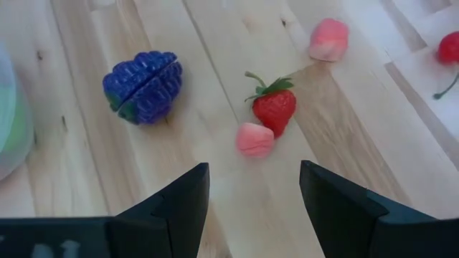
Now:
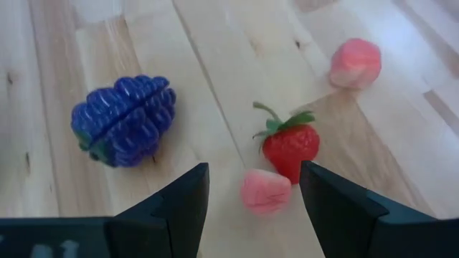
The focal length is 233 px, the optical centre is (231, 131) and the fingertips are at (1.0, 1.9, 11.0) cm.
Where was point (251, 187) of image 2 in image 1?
[243, 136]
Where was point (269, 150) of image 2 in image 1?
[257, 109]
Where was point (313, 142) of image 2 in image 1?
[291, 102]
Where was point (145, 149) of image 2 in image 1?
[161, 110]
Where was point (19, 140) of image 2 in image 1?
[54, 104]
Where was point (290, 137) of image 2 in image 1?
[273, 99]
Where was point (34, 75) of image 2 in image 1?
[59, 52]
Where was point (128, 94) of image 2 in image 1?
[146, 66]
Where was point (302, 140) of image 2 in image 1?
[282, 101]
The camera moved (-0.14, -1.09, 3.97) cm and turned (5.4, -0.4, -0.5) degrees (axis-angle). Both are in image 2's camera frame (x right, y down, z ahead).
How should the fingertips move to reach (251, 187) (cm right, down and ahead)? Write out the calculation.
Same point in image 1: (243, 136)
Lens distortion: small
With the camera's turn undone = (243, 136) rotated by (-5.4, 0.4, 0.5) degrees = (245, 158)
Disparity in y = 158 - 187 = -29 px
Pixels from centre = 158 - 131 = 27 px
Depth = (focal length * move down - pixels from centre * move ahead) / disparity = (233 * (-1.09) - 27 * 3.97) / (-29) = (-253.97 - 107.19) / (-29) = -361.16 / (-29) = 12.5 cm
Right of the camera = (x - centre x) * depth / focal length = (251 - 231) * 12.5 / 233 = 1.1 cm
Down from the camera = (y - centre y) * depth / focal length = (187 - 131) * 12.5 / 233 = 3.0 cm
From the fingertips = (right, down, depth) - fingertips = (1.1, 3.0, 12.5) - (1.0, 1.9, 11.0) = (0.1, 1.1, 1.5) cm
If I closed now, would that point be between the fingertips? maybe
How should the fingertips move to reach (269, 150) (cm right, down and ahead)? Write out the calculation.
Same point in image 1: (257, 109)
Lens distortion: small
With the camera's turn undone = (257, 109) rotated by (-5.4, 0.4, 0.5) degrees = (259, 131)
Disparity in y = 131 - 150 = -19 px
Pixels from centre = 131 - 131 = 0 px
Depth = (focal length * move down - pixels from centre * move ahead) / disparity = (233 * (-1.09) - 0 * 3.97) / (-19) = (-253.97 - 0) / (-19) = -253.97 / (-19) = 13.4 cm
Right of the camera = (x - centre x) * depth / focal length = (269 - 231) * 13.4 / 233 = 2.2 cm
Down from the camera = (y - centre y) * depth / focal length = (150 - 131) * 13.4 / 233 = 1.1 cm
From the fingertips = (right, down, depth) - fingertips = (2.2, 1.1, 13.4) - (1.0, 1.9, 11.0) = (1.2, -0.8, 2.4) cm
If I closed now, would that point be between the fingertips? no
